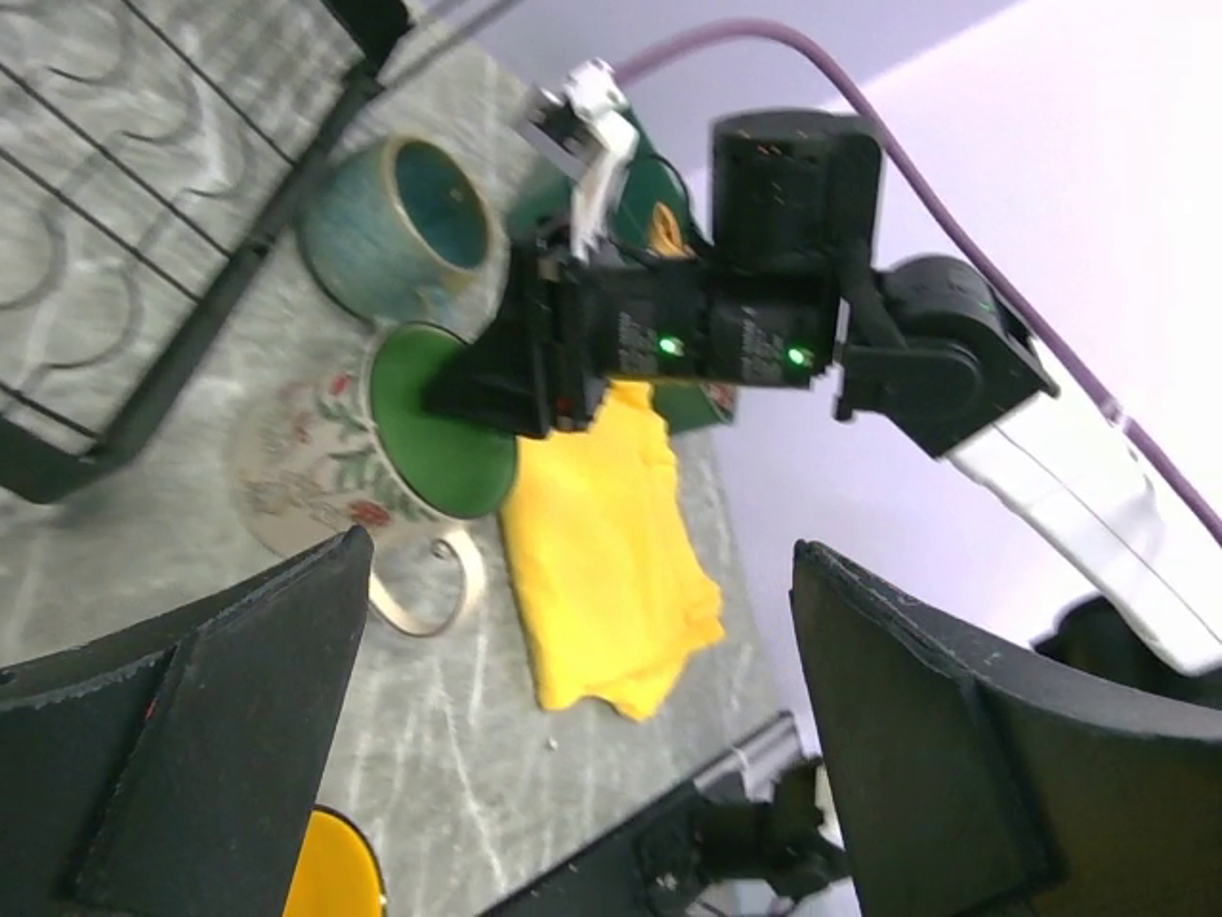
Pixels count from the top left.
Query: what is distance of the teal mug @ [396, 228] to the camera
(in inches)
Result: 16.4 inches
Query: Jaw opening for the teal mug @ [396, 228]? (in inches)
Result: 3.9 inches
